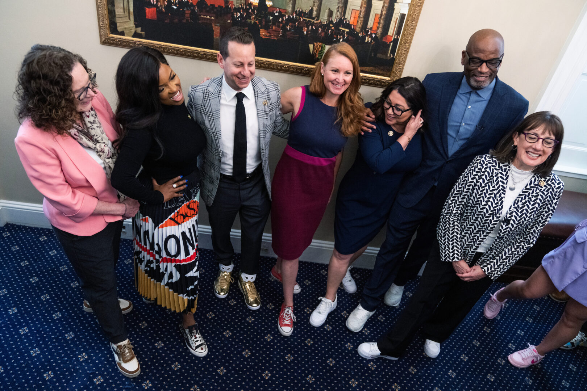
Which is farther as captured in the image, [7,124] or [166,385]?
[7,124]

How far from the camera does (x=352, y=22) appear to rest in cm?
197

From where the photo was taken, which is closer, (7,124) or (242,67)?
(242,67)

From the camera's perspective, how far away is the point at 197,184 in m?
1.87

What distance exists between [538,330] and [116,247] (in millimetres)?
2918

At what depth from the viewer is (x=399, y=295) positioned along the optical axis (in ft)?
8.50

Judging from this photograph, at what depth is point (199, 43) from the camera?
6.63 feet

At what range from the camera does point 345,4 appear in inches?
75.8

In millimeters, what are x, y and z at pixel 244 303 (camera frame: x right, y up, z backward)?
(-341, -755, -2436)

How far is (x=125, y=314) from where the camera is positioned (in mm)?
2244

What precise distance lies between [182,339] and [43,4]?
6.89 feet

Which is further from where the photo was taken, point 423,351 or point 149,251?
point 423,351

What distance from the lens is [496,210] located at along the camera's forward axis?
66.7 inches

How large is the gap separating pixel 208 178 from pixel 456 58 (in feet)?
5.39

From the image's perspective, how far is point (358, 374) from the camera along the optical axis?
2.12 meters

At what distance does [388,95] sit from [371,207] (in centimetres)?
66

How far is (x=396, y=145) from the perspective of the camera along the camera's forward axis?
6.04 ft

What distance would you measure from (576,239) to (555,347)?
0.82 metres

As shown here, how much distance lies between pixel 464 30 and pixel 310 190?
129 cm

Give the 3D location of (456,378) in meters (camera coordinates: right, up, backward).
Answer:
(1.02, -1.15, -2.18)

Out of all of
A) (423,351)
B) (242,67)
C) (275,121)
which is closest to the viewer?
(242,67)

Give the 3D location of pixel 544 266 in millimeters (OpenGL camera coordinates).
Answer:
(1420, -403, -1972)

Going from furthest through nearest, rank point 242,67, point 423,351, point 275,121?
1. point 423,351
2. point 275,121
3. point 242,67
